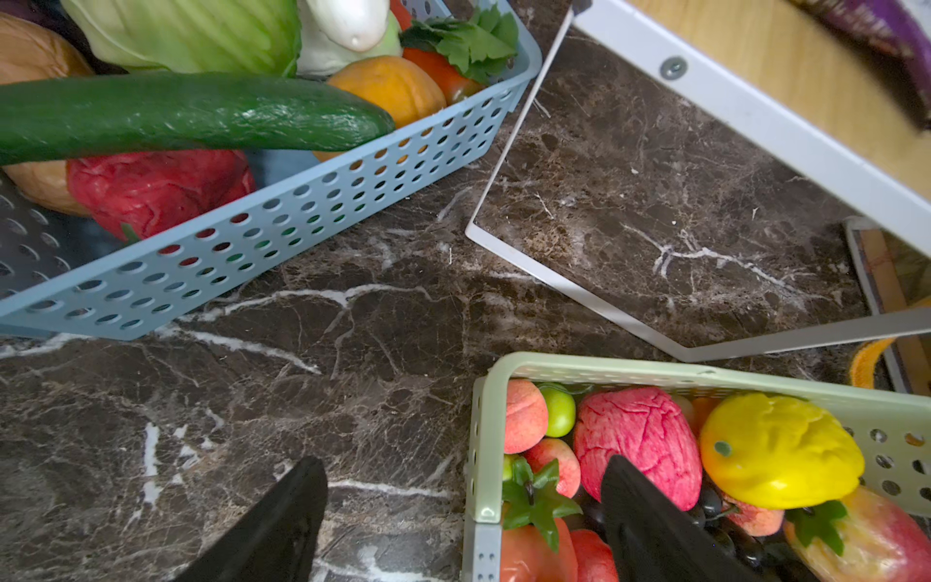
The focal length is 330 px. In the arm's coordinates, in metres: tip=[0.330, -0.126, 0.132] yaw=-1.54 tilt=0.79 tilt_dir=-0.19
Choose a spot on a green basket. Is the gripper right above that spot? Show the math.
Green basket: pixel (483, 428)
Spot straight below the gripper: (416, 437)
Gap right in the picture ≈ 0.019 m
Gap up in the picture ≈ 0.009 m
Picture right, in the arm's axes = (cos(yaw), sin(yaw)) = (cos(-1.54), sin(-1.54)) = (0.031, -1.000)
Picture up, in the arm's axes = (-sin(yaw), cos(yaw)) = (1.000, 0.031)
Move = gap right × picture right + gap up × picture up = 0.019 × (0.031, -1.000) + 0.009 × (1.000, 0.031) = (0.010, -0.019) m
New position = tip + move = (0.330, -0.126) + (0.010, -0.019) = (0.340, -0.145) m
Distance to move = √(0.010² + (-0.019)²) = 0.021 m
Lined up (within 0.02 m)? 0.021 ≥ 0.02, so no
